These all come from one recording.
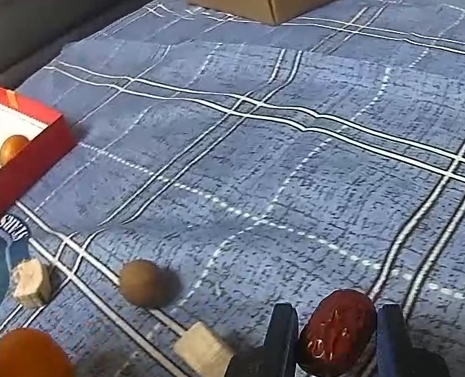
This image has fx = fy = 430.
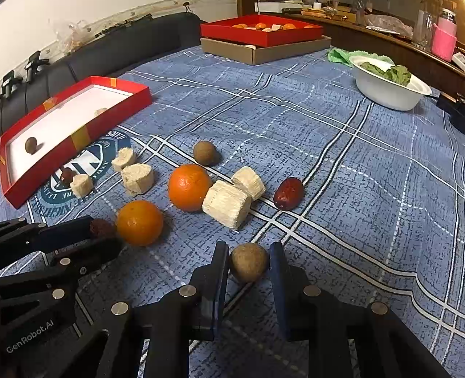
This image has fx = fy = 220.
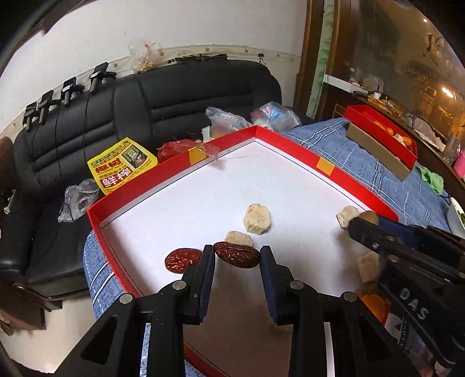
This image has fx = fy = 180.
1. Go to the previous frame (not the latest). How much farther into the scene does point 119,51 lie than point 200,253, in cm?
81.4 cm
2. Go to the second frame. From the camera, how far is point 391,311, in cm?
5.3 cm
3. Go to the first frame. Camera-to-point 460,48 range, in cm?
28.4 cm
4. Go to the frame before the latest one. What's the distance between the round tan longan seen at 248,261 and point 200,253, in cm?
4.6 cm
